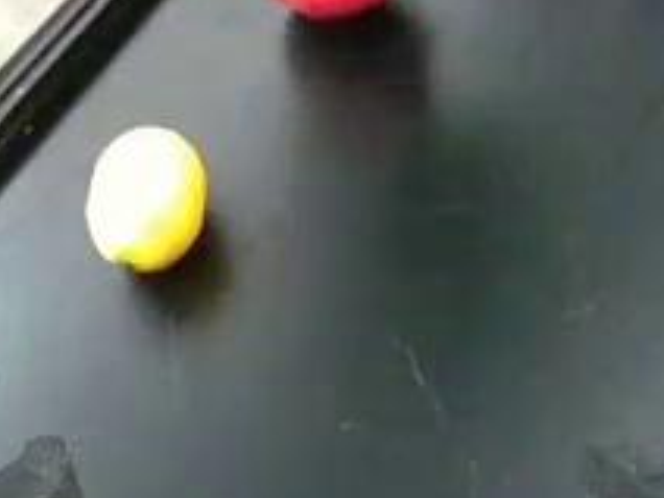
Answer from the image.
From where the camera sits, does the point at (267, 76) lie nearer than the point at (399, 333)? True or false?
false
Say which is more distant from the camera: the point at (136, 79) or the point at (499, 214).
the point at (136, 79)
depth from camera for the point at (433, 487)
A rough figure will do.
356 millimetres
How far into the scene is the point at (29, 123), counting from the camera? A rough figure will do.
519 millimetres
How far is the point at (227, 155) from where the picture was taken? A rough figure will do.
479 millimetres
